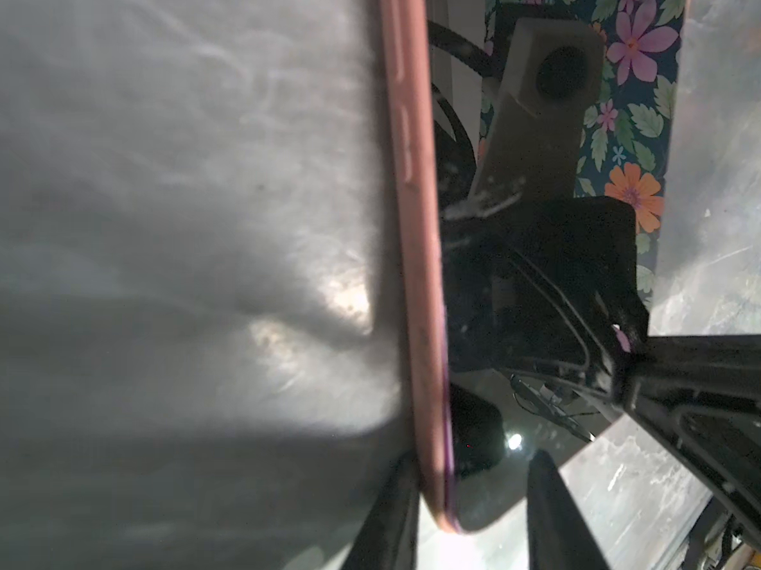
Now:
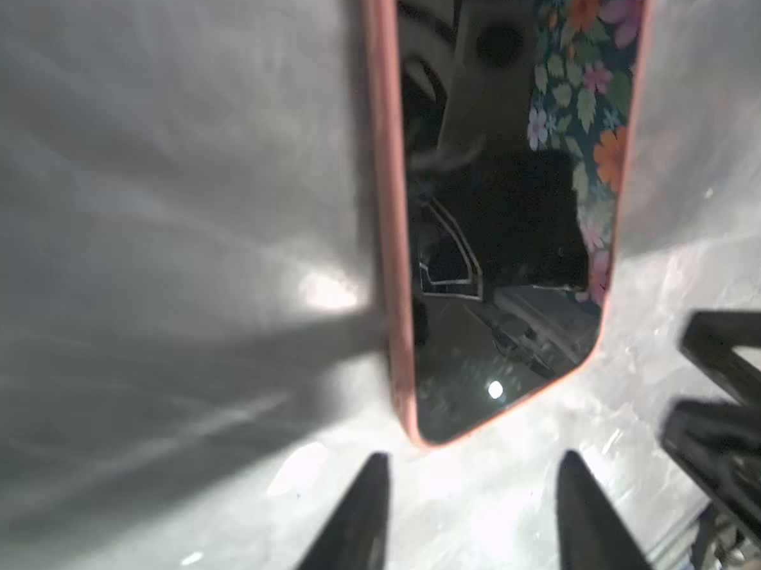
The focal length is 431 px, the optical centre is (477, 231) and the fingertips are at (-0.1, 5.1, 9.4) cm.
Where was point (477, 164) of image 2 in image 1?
[516, 211]
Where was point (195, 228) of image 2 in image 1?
[179, 305]
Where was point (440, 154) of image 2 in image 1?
[474, 201]
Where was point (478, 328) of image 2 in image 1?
[501, 385]
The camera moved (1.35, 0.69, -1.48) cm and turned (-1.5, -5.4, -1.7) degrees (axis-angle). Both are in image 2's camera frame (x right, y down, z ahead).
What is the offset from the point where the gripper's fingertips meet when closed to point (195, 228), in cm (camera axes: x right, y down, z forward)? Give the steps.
In image 1: (179, 305)
Lens distortion: small
Corrected for the turn = (179, 305) rotated by (1.5, 5.4, 1.7) degrees = (235, 282)
Disparity in y = 282 − 228 = 54 px
Pixels from centre = 282 − 231 = 51 px
Depth = (focal length × move down − pixels from centre × move ahead) / disparity = (431 × 0.69 − 51 × (-1.48)) / 54 = (297.39 − (-75.48)) / 54 = 372.87 / 54 = 6.9 cm
Right of the camera = (x − centre x) × depth / focal length = (195 − 477) × 6.9 / 431 = -4.5 cm
Down from the camera = (y − centre y) × depth / focal length = (228 − 231) × 6.9 / 431 = 0.0 cm
From the fingertips = (right, down, depth) − fingertips = (-4.5, 0.0, 6.9) − (-0.1, 5.1, 9.4) = (-4.4, -5.1, -2.5) cm
If I closed now, would that point be between the fingertips? no
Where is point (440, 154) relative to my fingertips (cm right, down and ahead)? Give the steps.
In image 1: (474, 201)
Lens distortion: small
Corrected for the turn = (474, 201) rotated by (1.5, 5.4, 1.7) degrees = (516, 190)
Disparity in x = 516 − 440 = 76 px
Pixels from centre = 516 − 477 = 39 px
Depth = (focal length × move right − pixels from centre × move ahead) / disparity = (431 × 1.35 − 39 × (-1.48)) / 76 = (581.85 − (-57.72)) / 76 = 639.57 / 76 = 8.4 cm
Right of the camera = (x − centre x) × depth / focal length = (440 − 477) × 8.4 / 431 = -0.7 cm
Down from the camera = (y − centre y) × depth / focal length = (154 − 231) × 8.4 / 431 = -1.5 cm
From the fingertips = (right, down, depth) − fingertips = (-0.7, -1.5, 8.4) − (-0.1, 5.1, 9.4) = (-0.6, -6.6, -1.0) cm
If I closed now, would that point be between the fingertips? no
